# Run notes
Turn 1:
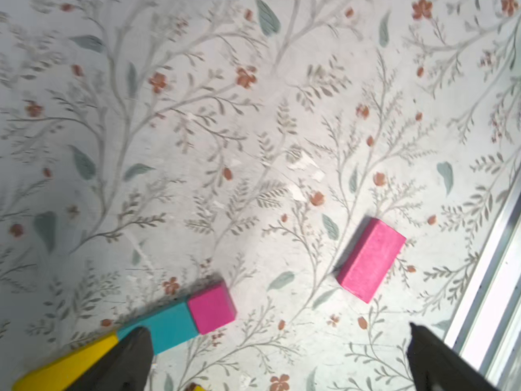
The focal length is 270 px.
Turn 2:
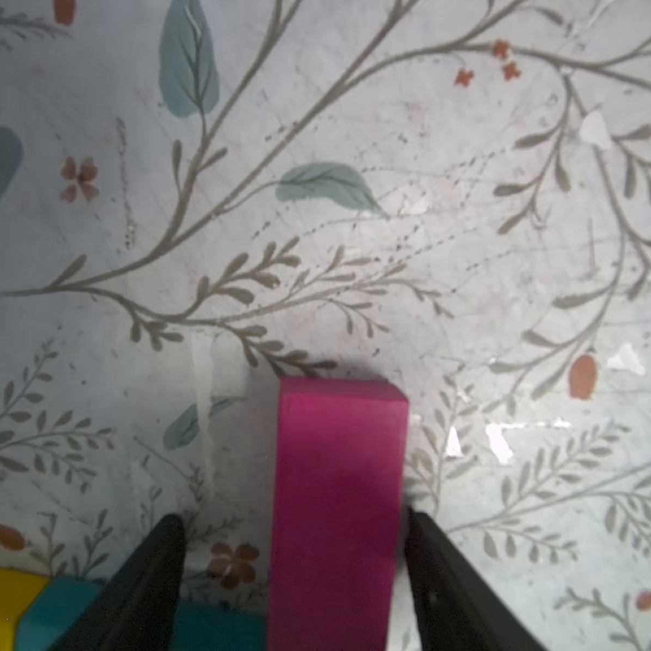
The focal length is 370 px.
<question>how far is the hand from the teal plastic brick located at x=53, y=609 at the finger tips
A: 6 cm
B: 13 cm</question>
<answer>A</answer>
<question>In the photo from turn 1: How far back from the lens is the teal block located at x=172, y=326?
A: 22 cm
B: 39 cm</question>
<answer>A</answer>
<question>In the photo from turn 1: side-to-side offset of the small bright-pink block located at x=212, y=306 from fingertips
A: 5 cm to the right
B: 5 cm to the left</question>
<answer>B</answer>
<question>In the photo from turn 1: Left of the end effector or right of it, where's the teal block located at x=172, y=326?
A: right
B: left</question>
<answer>B</answer>
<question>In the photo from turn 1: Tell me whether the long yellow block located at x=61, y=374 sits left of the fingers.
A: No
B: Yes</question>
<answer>B</answer>
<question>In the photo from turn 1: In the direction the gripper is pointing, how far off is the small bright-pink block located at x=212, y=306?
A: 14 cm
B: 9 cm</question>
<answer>B</answer>
